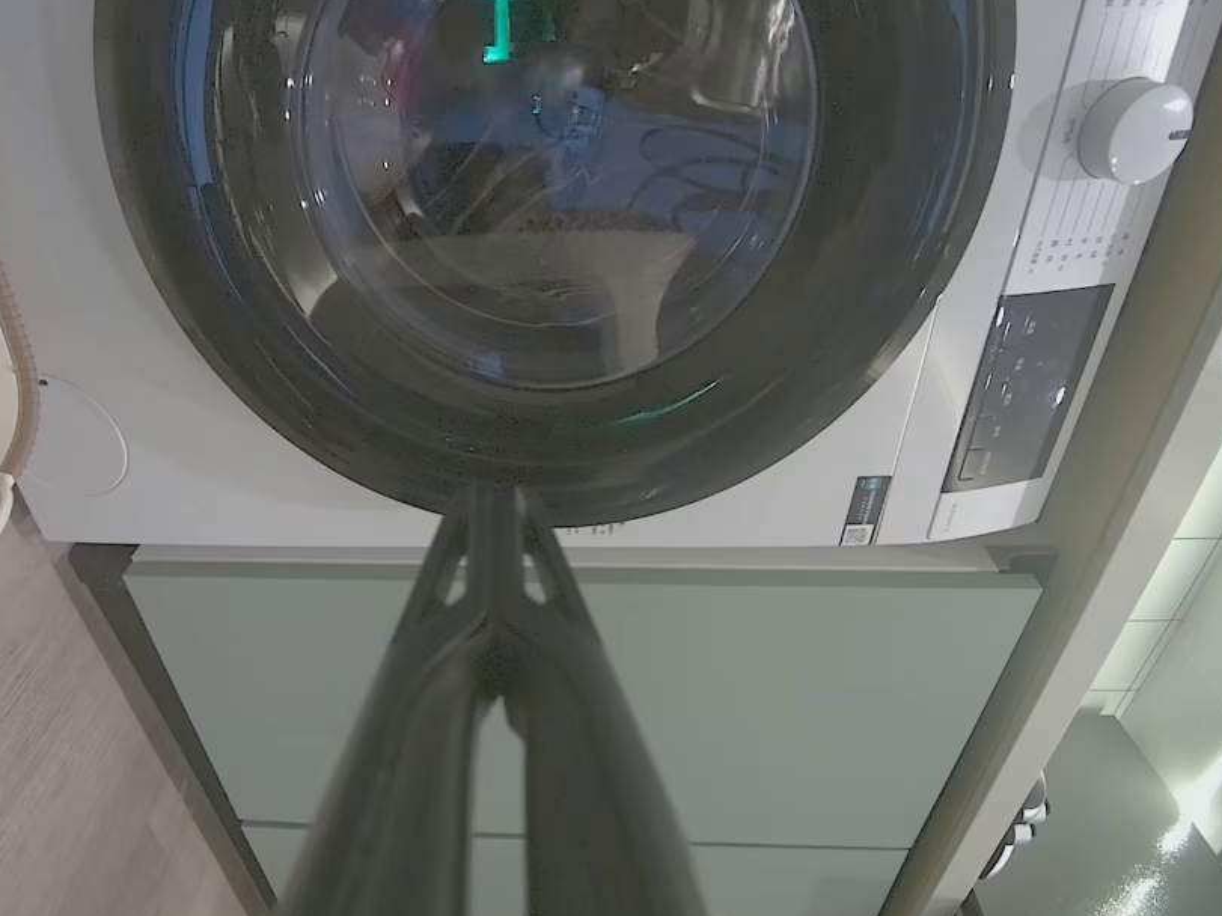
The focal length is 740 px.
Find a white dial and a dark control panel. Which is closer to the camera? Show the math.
White dial: pixel (1130, 127), depth ≈ 39.5 cm
Dark control panel: pixel (1023, 387), depth ≈ 50.1 cm
Comparison: 39.5 < 50.1
Closer to the camera: white dial
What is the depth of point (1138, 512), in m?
0.507
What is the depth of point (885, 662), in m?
0.638
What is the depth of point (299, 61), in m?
0.423
